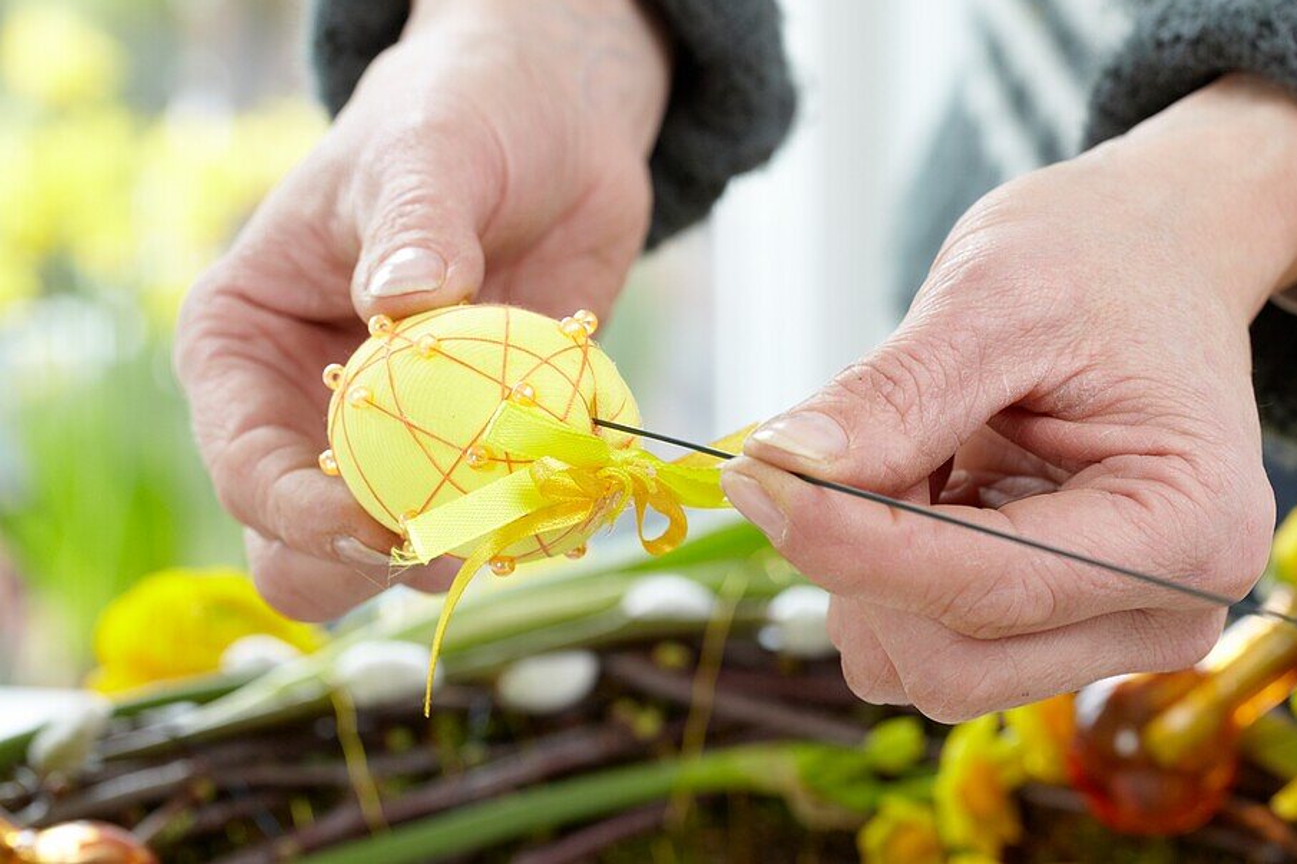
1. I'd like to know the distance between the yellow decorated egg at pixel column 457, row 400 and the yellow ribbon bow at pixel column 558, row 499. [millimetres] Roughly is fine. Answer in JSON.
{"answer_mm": 25}
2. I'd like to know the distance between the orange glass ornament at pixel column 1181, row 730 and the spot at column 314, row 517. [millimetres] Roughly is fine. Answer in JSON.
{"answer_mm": 180}
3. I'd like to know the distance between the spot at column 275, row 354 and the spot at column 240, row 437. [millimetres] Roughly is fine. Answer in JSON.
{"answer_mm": 30}
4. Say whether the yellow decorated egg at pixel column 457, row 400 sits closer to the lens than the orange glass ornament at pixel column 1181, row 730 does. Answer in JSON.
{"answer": true}
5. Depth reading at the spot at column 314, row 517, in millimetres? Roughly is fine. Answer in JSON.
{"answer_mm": 411}
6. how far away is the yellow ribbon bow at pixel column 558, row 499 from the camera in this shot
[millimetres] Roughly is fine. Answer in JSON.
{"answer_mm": 379}
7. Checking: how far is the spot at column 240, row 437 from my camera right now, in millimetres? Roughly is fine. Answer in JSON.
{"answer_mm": 443}
